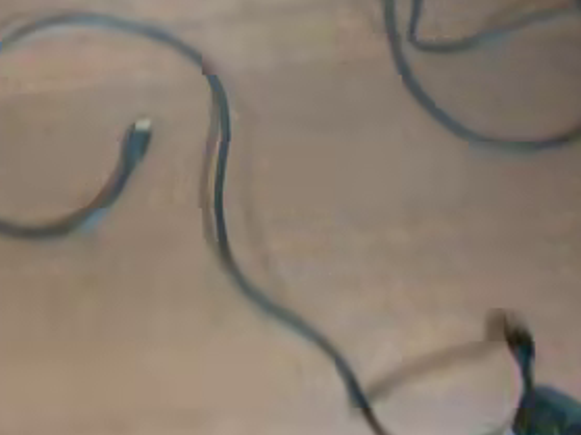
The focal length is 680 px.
farther from camera: the spot at pixel (244,319) or the spot at pixel (407,21)?
spot at pixel (407,21)
The spot at pixel (415,240) is how far from the camera? (Unit: inches) Roughly is fine. Just the number.
19
distance from camera to the spot at pixel (23,167)? (Unit: inches) Roughly is fine. Just the number.
18
For this image, determine the depth of the spot at pixel (338,388). (Unit: inches) Roughly is fine. Just the number.
17
